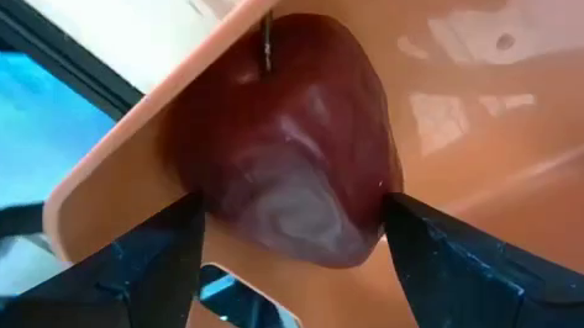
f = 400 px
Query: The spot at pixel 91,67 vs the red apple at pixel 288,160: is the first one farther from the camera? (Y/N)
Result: Y
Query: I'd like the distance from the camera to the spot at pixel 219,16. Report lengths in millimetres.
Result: 140 mm
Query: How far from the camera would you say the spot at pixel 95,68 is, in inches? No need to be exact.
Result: 6 in
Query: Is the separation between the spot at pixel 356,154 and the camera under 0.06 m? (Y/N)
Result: N
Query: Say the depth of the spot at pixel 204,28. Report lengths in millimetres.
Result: 145 mm
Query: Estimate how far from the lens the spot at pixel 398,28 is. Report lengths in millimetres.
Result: 128 mm
